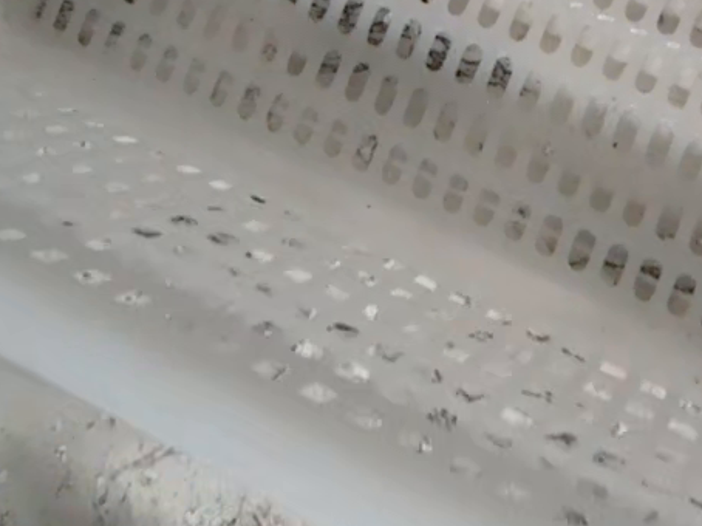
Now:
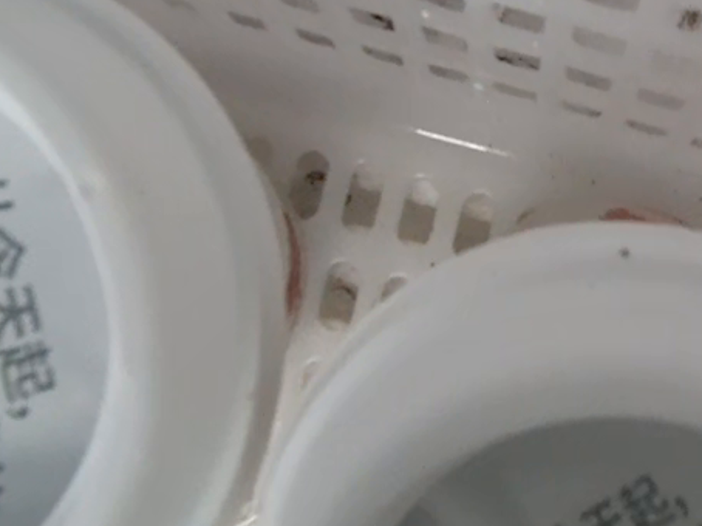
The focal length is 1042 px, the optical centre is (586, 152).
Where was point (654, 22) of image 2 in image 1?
out of view
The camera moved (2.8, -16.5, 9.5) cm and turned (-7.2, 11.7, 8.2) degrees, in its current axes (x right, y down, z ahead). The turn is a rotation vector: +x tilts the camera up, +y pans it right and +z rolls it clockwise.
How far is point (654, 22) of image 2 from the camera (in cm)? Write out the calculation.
Match in image 1: out of view, so can't triangulate
Estimated depth ≈ 12.5 cm
